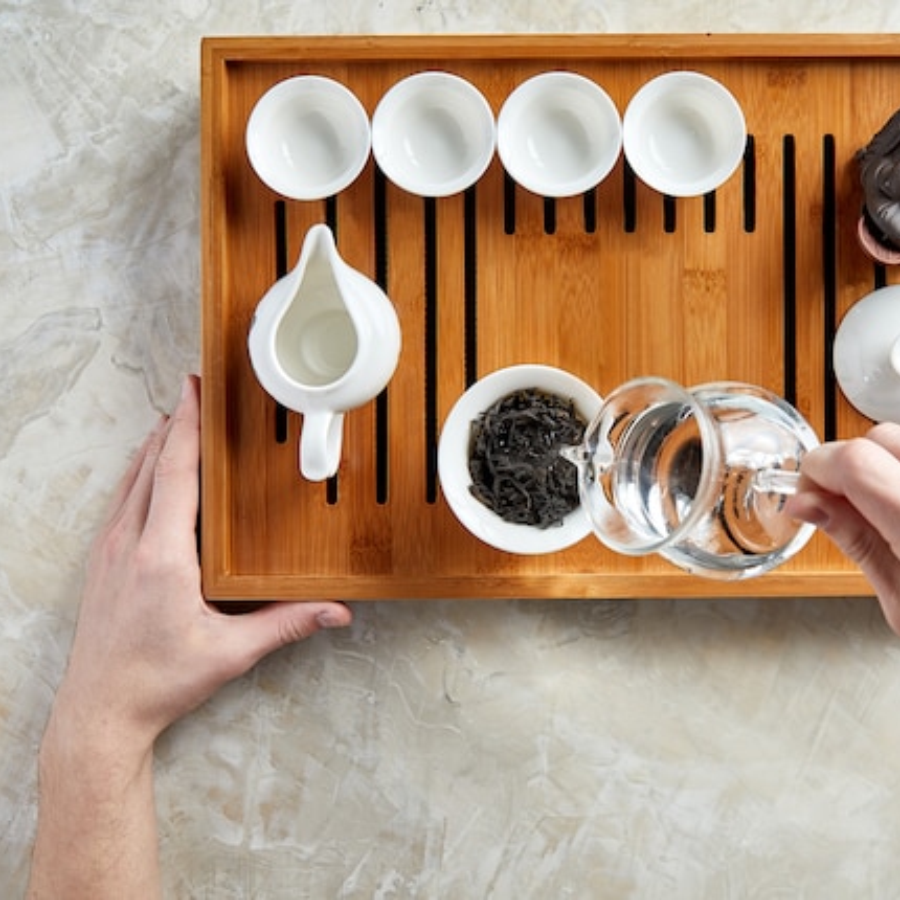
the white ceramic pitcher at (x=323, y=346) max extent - 11.6 cm
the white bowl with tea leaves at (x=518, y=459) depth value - 70.6 cm
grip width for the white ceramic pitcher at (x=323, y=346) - 7.0 cm
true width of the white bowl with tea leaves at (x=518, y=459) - 8.8 cm
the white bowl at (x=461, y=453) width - 8.6 cm
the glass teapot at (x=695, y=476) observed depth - 63.4 cm
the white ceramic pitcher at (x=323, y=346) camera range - 71.2 cm
